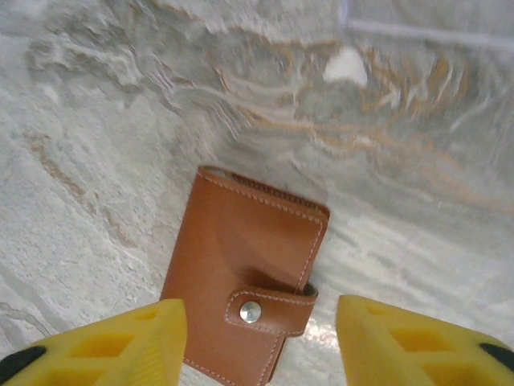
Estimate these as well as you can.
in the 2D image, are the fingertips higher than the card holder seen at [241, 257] No
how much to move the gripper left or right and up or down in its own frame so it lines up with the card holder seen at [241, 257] Left 0.4 inches, down 0.9 inches
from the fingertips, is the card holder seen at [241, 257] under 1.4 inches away No
